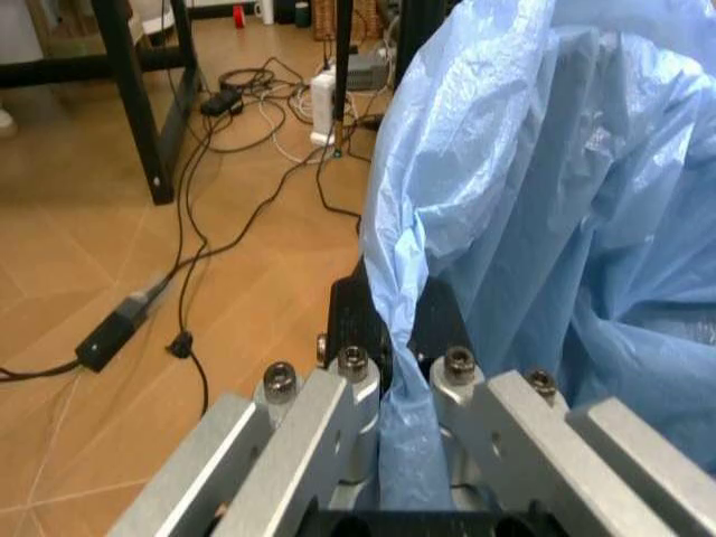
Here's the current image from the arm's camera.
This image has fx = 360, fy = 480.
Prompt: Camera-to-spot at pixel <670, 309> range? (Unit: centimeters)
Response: ~14.4 centimetres

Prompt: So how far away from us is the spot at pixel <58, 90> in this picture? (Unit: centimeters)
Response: ~164.4 centimetres

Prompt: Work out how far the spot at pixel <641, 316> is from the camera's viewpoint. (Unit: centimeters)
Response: ~14.9 centimetres

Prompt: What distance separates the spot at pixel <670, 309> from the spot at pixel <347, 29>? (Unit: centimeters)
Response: ~98.9 centimetres

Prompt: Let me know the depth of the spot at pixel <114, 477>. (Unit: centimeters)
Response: ~57.6 centimetres

